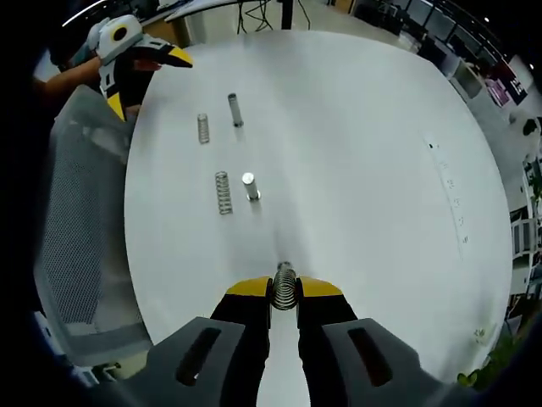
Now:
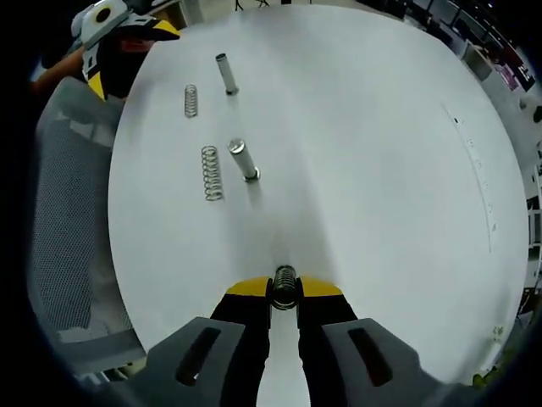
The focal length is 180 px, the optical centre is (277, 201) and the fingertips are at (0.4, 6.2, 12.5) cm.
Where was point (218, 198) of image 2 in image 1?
[227, 212]
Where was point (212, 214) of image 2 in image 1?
[220, 227]
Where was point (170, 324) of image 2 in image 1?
[176, 317]
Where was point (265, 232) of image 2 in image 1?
[264, 240]
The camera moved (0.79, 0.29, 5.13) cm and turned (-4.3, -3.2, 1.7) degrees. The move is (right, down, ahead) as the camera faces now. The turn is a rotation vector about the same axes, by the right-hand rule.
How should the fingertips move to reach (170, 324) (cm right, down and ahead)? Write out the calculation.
Match in image 1: (176, 317)
Lens distortion: too large to triangulate
Depth: about 13.3 cm
Right of the camera: about -11.4 cm
Down from the camera: about 13.2 cm
Offset = (right, down, depth) - fingertips = (-11.4, 13.2, 13.3) - (0.4, 6.2, 12.5) = (-11.8, 7.0, 0.8) cm
Would the fingertips close on that exact spot? no
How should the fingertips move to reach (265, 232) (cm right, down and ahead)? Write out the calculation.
Match in image 1: (264, 240)
Lens distortion: small
Corrected for the turn = (264, 240) rotated by (4.3, 3.2, -1.7) degrees = (275, 226)
Disparity in x = 275 - 265 = 10 px
Pixels from centre = 275 - 277 = -2 px
Depth = (focal length * move right - pixels from centre * move ahead) / disparity = (180 * 0.79 - (-2) * 5.13) / 10 = (142.2 - (-10.26)) / 10 = 152.46 / 10 = 15.2 cm
Right of the camera = (x - centre x) * depth / focal length = (265 - 277) * 15.2 / 180 = -1.0 cm
Down from the camera = (y - centre y) * depth / focal length = (232 - 201) * 15.2 / 180 = 2.6 cm
Offset = (right, down, depth) - fingertips = (-1.0, 2.6, 15.2) - (0.4, 6.2, 12.5) = (-1.4, -3.6, 2.7) cm
Would the fingertips close on that exact spot? no
